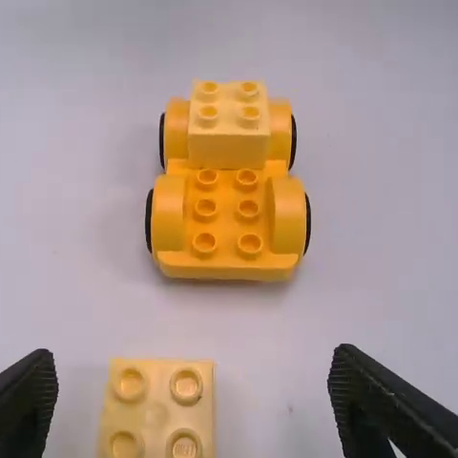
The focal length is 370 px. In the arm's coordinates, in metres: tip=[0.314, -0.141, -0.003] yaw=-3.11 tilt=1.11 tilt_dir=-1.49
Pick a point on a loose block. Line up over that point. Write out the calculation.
Loose block: at (156, 415)
Spot straight below the gripper: (198, 383)
Offset right in the picture ≈ -0.011 m
Offset up in the picture ≈ -0.008 m
Picture right, in the arm's axes = (cos(yaw), sin(yaw)) = (cos(-3.11), sin(-3.11)) = (-1.000, -0.032)
Picture up, in the arm's axes = (-sin(yaw), cos(yaw)) = (0.032, -1.000)
Move = offset right * picture right + offset up * picture up = -0.011 * (-1.000, -0.032) + (-0.008) * (0.032, -1.000) = (0.011, 0.008) m
Target = tip + move = (0.314, -0.141) + (0.011, 0.008) = (0.325, -0.133) m
Distance to move = sqrt(0.011^2 + 0.008^2) = 0.014 m
Lined up before the move (within 0.02 m)? 0.014 < 0.02, so yes
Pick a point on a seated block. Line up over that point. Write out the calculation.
Seated block: at (229, 143)
Spot straight below the gripper: (198, 383)
Offset right in the picture ≈ 0.015 m
Offset up in the picture ≈ 0.087 m
Picture right, in the arm's axes = (cos(yaw), sin(yaw)) = (cos(-3.11), sin(-3.11)) = (-1.000, -0.032)
Picture up, in the arm's axes = (-sin(yaw), cos(yaw)) = (0.032, -1.000)
Move = offset right * picture right + offset up * picture up = 0.015 * (-1.000, -0.032) + 0.087 * (0.032, -1.000) = (-0.012, -0.087) m
Target = tip + move = (0.314, -0.141) + (-0.012, -0.087) = (0.302, -0.228) m
Distance to move = sqrt((-0.012)^2 + (-0.087)^2) = 0.088 m
Lined up before the move (within 0.02 m)? 0.088 >= 0.02, so no
